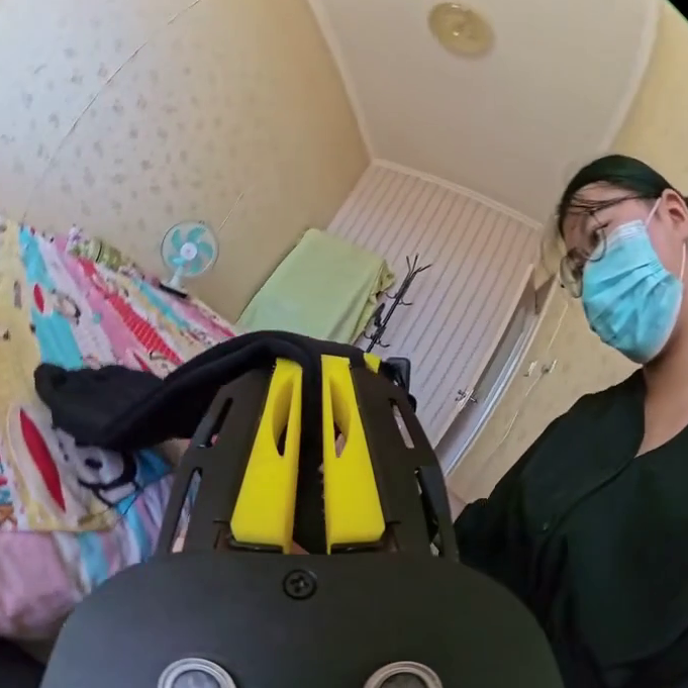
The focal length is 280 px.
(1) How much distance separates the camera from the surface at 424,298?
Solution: That's 2.85 m.
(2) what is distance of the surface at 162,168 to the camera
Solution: I'd estimate 1.35 m.
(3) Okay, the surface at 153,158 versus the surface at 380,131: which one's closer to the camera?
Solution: the surface at 153,158
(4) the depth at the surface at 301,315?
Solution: The surface at 301,315 sits about 2.61 m away.
